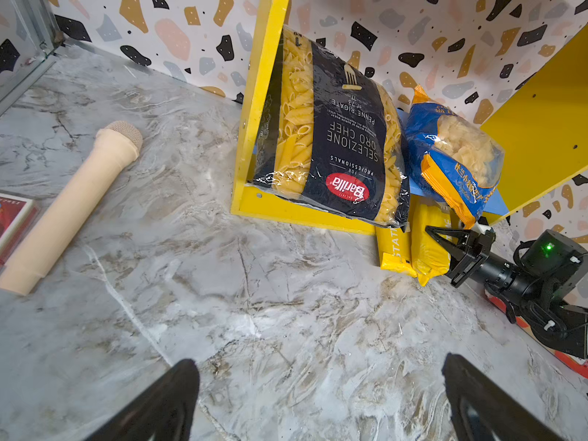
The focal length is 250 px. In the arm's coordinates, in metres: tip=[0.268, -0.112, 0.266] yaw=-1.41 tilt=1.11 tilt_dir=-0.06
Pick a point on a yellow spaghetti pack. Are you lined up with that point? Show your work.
Yellow spaghetti pack: at (428, 248)
Spot straight below the gripper: (230, 401)
Gap right in the picture ≈ 0.299 m
Gap up in the picture ≈ 0.221 m
Picture right, in the arm's axes = (cos(yaw), sin(yaw)) = (cos(-1.41), sin(-1.41)) = (0.160, -0.987)
Picture up, in the arm's axes = (-sin(yaw), cos(yaw)) = (0.987, 0.160)
Move = gap right × picture right + gap up × picture up = 0.299 × (0.160, -0.987) + 0.221 × (0.987, 0.160) = (0.266, -0.260) m
Target = tip + move = (0.268, -0.112) + (0.266, -0.260) = (0.534, -0.372) m
Distance to move = √(0.266² + (-0.260)²) = 0.372 m
Lined up (within 0.02 m)? 0.372 ≥ 0.02, so no
